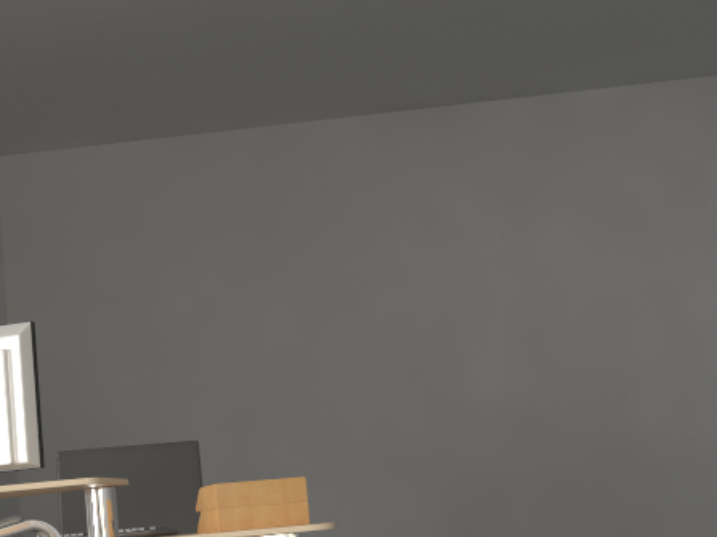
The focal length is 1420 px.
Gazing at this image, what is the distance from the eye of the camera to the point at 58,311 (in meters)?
8.15

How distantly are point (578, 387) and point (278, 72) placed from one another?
2369 millimetres

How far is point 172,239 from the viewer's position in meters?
8.16

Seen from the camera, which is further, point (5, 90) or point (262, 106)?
point (262, 106)

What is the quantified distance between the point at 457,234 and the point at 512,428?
1.13 meters

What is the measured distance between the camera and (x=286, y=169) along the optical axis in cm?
817

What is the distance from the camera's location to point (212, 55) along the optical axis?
273 inches

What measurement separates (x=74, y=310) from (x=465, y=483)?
2440 millimetres

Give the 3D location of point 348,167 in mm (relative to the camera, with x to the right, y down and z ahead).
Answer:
(-55, -570, 8144)

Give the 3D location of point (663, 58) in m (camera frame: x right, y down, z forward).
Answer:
(1.61, -1.11, 7.64)

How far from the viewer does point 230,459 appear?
7934mm

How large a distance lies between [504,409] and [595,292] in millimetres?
825

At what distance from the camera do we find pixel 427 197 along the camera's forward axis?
8.08 meters

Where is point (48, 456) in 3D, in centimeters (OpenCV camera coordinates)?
(-176, 107, 802)

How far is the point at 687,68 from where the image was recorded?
309 inches

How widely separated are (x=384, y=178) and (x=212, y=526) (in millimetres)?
4831

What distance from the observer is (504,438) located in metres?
7.82

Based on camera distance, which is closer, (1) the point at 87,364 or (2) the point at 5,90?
(2) the point at 5,90

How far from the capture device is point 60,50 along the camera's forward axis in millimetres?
6660

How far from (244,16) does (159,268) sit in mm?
2130
